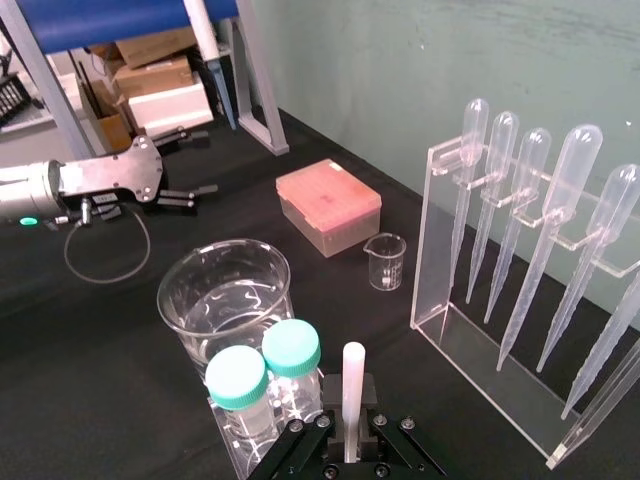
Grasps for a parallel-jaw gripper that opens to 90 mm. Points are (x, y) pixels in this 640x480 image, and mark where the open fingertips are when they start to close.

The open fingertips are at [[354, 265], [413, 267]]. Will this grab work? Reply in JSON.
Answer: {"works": true}

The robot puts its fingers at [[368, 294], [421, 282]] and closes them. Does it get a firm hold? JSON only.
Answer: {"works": false, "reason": "slips"}

